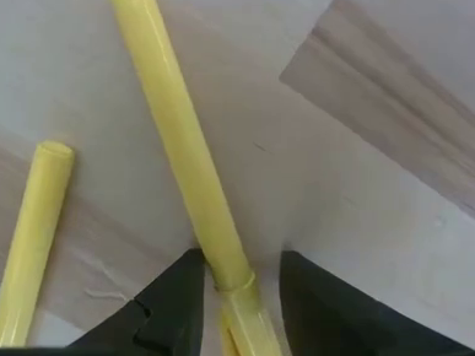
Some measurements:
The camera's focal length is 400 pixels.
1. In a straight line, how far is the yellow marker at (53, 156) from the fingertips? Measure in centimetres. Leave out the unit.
5.7
